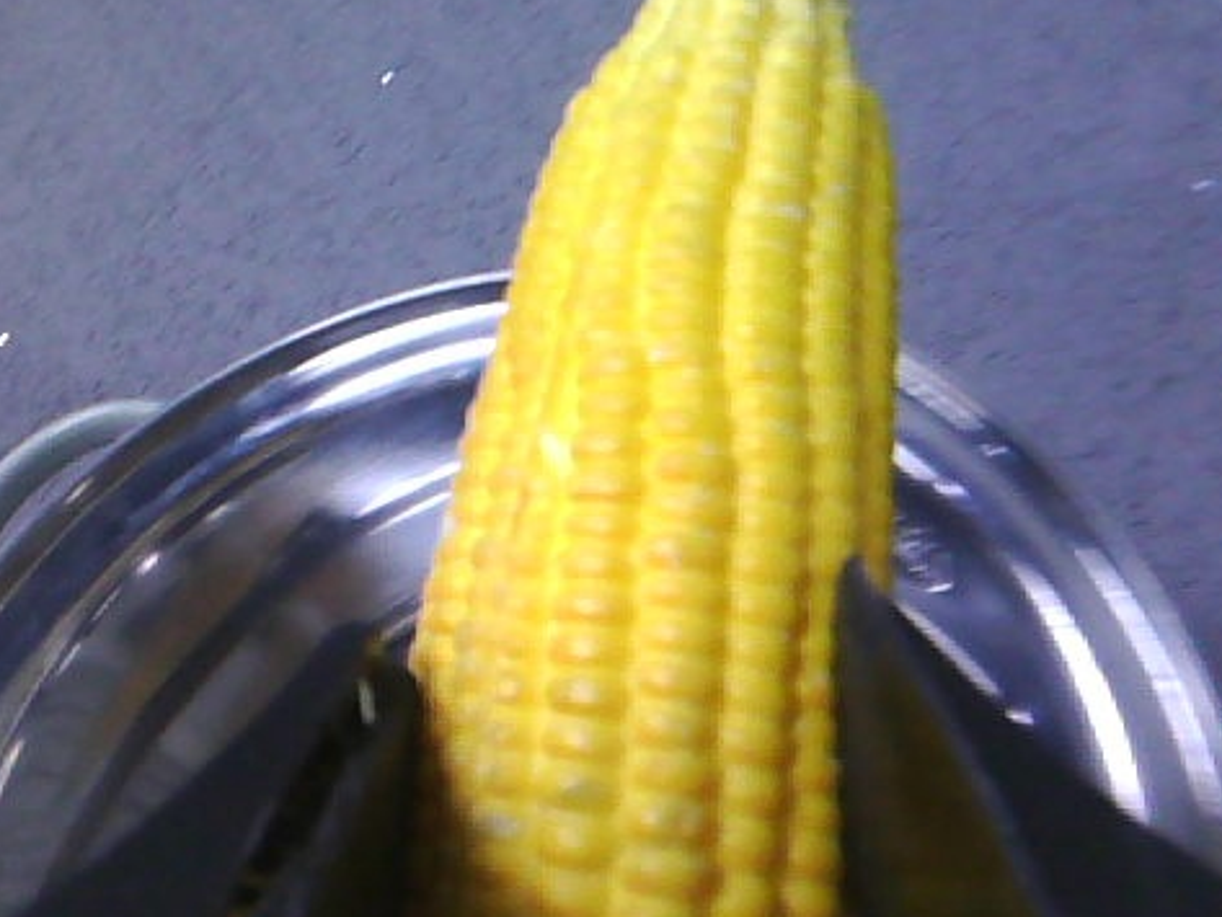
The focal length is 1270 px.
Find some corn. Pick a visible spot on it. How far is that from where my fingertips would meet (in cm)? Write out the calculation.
Where the fingertips would meet: at (623, 712), depth ≈ 11.7 cm
Corn: at (678, 450), depth ≈ 10.1 cm
Forward = object depth − fingertip depth = 10.1 − 11.7 = -1.6 cm
Right of the fingertips ≈ 0.4 cm
Down from the fingertips ≈ -2.5 cm
Straight-line distance = √(forward² + right² + down²) = √((-1.6)² + 0.4² + (-2.5)²) = 3.0 cm
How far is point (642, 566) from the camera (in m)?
0.097
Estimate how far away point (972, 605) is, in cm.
22.2
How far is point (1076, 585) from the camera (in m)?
0.208
